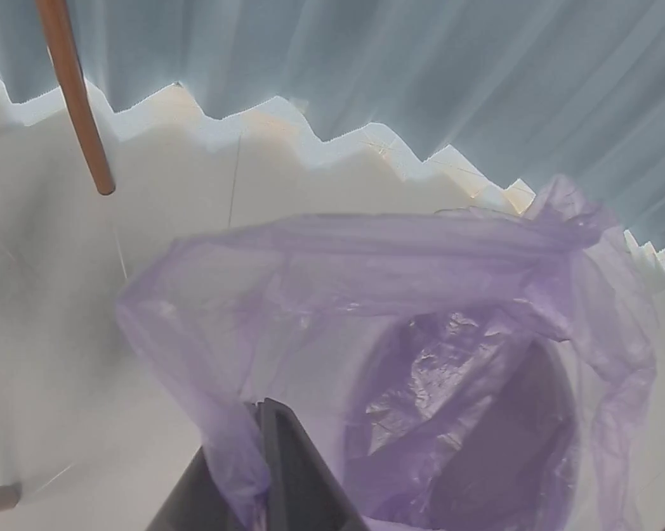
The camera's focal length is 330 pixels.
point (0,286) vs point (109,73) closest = point (0,286)
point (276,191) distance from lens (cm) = 53.5
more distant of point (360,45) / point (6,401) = point (360,45)
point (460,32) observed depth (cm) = 44.0
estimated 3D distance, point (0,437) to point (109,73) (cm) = 53.2
